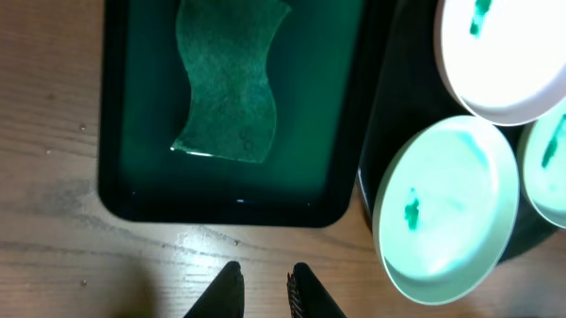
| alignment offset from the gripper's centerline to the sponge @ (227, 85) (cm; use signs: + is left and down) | [2.7, -3.2] |
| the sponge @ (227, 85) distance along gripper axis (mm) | 144 |
